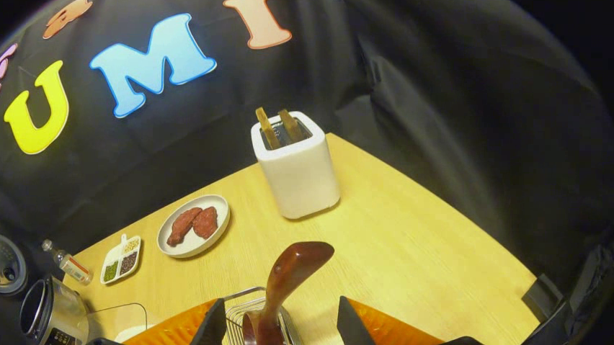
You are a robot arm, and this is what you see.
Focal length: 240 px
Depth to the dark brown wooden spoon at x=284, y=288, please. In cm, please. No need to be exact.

14

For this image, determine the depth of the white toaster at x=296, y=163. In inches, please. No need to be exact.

14

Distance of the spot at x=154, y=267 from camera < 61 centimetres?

Yes

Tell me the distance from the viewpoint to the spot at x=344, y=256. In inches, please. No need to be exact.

13

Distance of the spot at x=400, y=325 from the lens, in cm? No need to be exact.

9

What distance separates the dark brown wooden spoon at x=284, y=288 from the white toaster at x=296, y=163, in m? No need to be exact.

0.24

